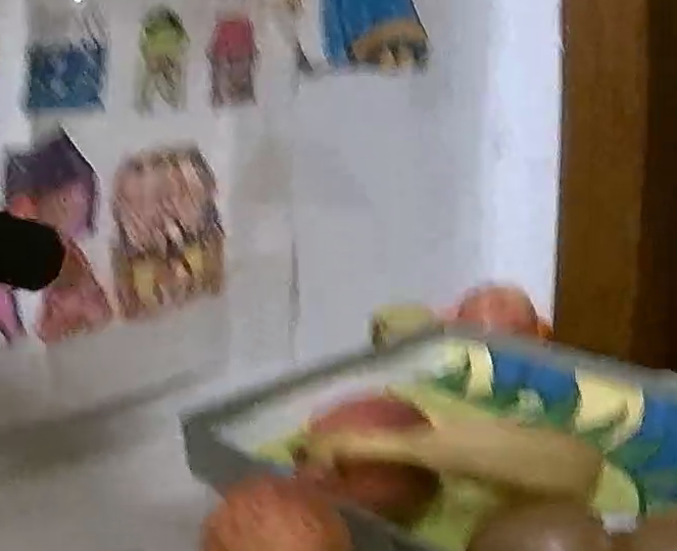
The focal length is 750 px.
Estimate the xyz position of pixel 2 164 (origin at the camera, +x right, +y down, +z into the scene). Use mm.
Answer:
(-191, -69, 406)

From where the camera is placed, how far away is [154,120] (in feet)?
1.526

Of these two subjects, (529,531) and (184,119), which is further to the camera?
(184,119)

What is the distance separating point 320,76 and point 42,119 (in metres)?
0.205

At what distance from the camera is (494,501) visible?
0.319 m

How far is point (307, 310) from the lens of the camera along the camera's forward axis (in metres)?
0.569

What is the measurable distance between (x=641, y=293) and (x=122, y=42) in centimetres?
43.8

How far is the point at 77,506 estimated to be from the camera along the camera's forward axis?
0.404 m

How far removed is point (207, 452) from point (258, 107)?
0.234m

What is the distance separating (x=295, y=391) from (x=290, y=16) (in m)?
0.256

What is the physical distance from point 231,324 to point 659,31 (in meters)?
0.401

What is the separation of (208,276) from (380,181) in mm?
165

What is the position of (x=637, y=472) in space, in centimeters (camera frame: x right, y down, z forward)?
(17.9, 11.3, 42.0)

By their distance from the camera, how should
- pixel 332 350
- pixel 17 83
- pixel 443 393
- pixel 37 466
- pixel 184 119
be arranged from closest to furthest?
pixel 17 83
pixel 37 466
pixel 184 119
pixel 443 393
pixel 332 350

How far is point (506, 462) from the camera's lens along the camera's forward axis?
0.293 m

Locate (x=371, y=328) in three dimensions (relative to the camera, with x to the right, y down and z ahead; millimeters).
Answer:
(26, 42, 607)

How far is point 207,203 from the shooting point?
497 millimetres

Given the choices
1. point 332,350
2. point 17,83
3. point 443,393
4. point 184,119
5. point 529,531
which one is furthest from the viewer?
point 332,350

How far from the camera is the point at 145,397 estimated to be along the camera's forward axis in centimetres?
49.3

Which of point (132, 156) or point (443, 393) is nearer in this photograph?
point (132, 156)

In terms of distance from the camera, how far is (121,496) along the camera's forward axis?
1.368 ft

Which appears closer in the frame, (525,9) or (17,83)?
(17,83)

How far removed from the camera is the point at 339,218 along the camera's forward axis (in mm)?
574
